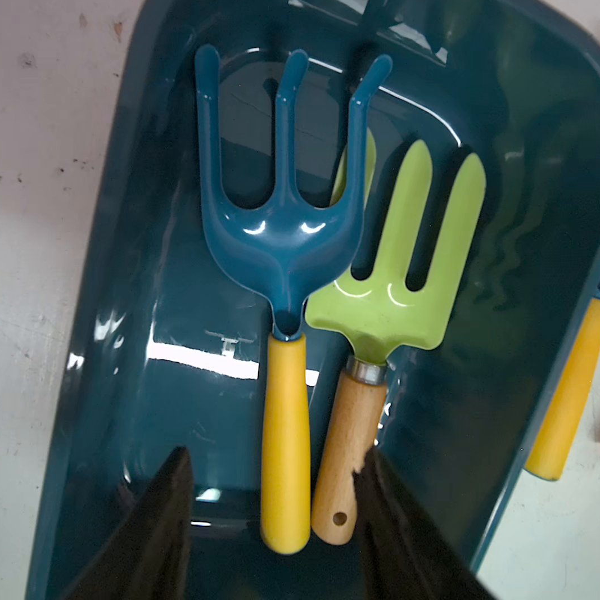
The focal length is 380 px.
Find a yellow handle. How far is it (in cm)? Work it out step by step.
Position in the image: (285, 439)
Endpoints: (285, 342), (285, 554)
Span in the image = 554 - 342 = 212 px
Real span ~ 9.7 cm
Distance = focal length * real span / span in the image = 380 * 9.7 / 212 = 17.4 cm
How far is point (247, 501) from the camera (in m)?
0.196
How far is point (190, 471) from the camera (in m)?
0.091
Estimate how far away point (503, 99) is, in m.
0.151
